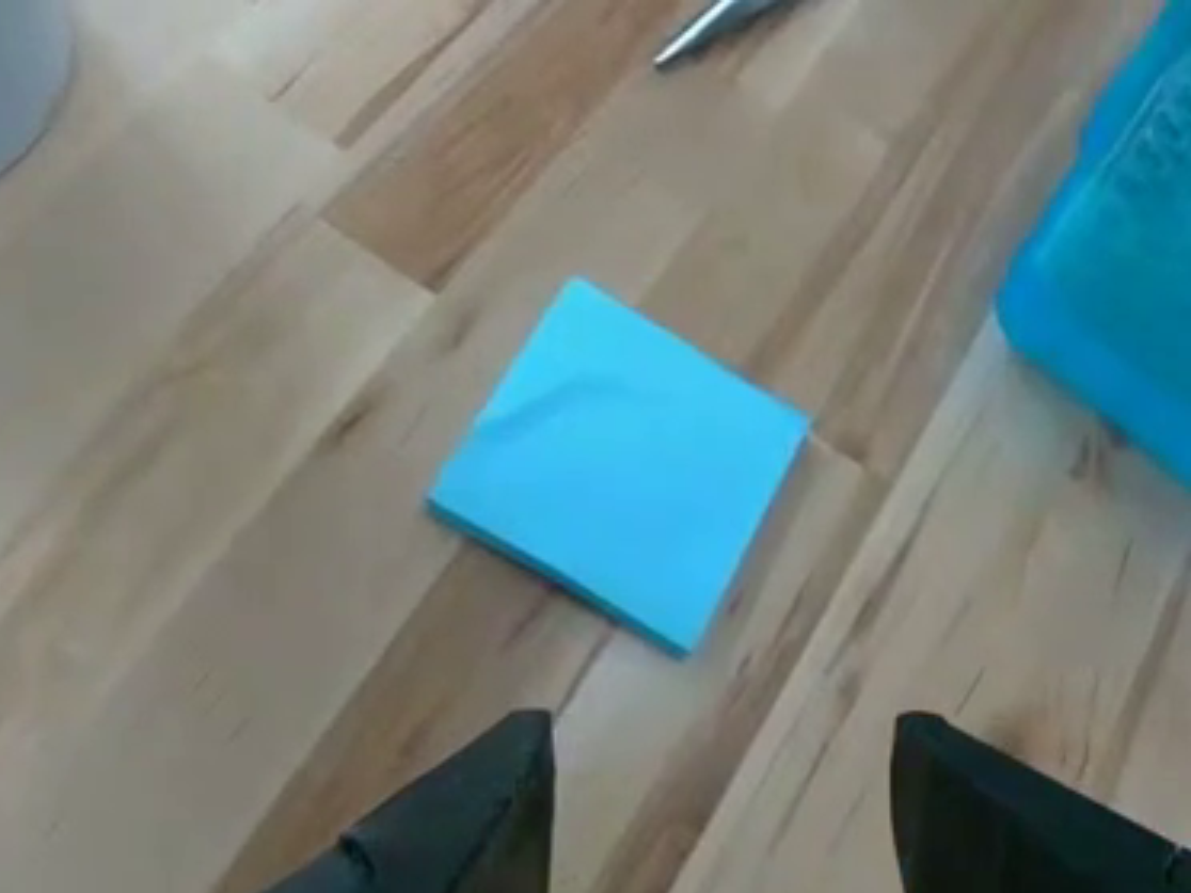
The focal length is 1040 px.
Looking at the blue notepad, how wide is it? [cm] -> Approx. 7.6cm.
